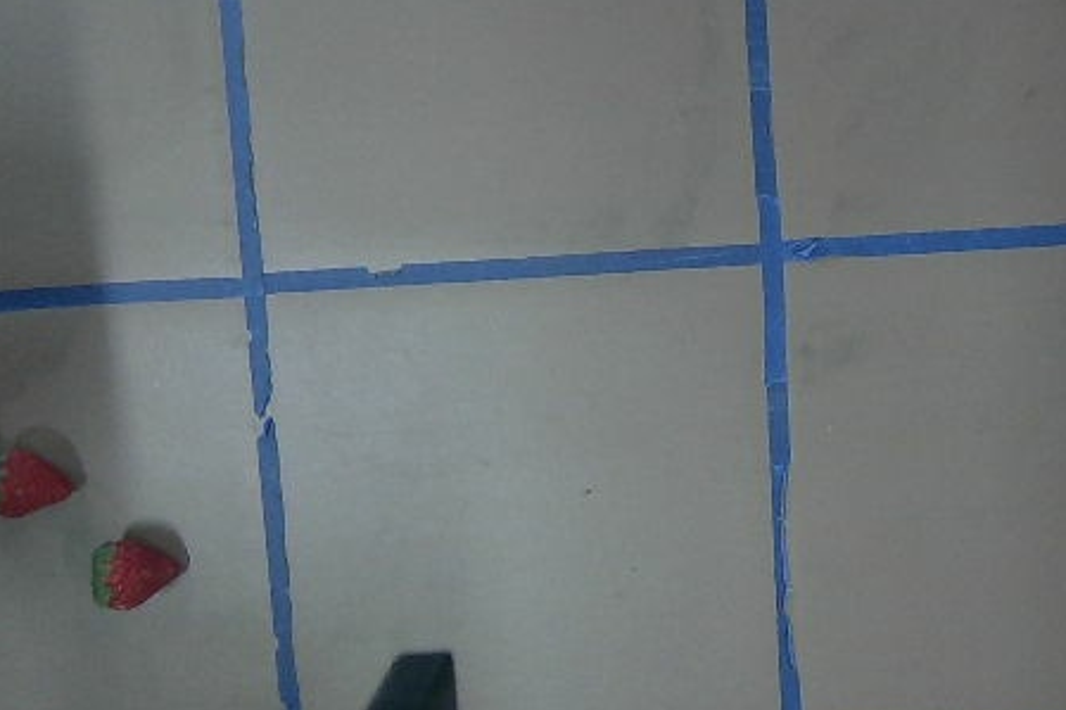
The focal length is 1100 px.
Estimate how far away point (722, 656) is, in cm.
53.7
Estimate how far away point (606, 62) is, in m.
0.512
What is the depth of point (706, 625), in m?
0.536
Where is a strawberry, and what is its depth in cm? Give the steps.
Position in the image: (20, 480)
Opposite edges: (23, 449), (23, 514)
Size in the image = 514 - 449 = 65 px
Physical size ≈ 2.9 cm
Distance = focal length · physical size / size in the image = 1100 · 2.9 / 65 = 49.1 cm
